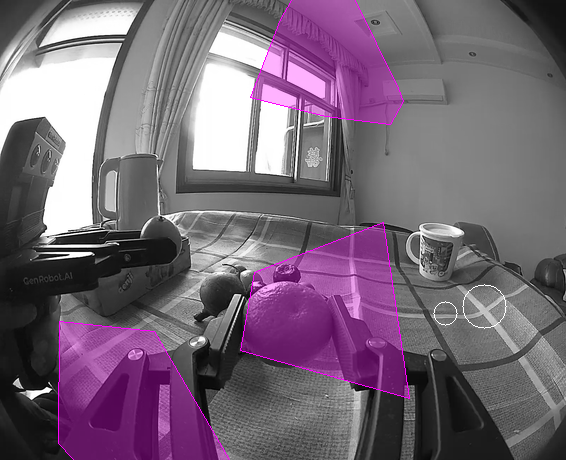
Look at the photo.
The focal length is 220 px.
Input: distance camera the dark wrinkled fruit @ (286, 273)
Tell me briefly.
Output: It's about 0.303 m away.
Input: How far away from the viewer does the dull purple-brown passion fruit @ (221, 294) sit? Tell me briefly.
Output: It's roughly 0.197 m from the lens.
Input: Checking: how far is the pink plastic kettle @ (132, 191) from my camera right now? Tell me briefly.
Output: Roughly 0.457 m.
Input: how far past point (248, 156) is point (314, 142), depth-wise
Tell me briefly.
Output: Roughly 0.579 m.
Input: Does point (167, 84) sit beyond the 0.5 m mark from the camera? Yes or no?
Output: yes
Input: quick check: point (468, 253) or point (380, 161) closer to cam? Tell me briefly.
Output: Point (468, 253) is nearer the lens.
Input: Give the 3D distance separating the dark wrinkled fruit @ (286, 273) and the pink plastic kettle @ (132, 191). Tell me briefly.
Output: Roughly 0.468 m.
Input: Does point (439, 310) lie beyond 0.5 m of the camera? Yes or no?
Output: no
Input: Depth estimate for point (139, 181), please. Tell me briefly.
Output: I'd estimate 0.461 m.
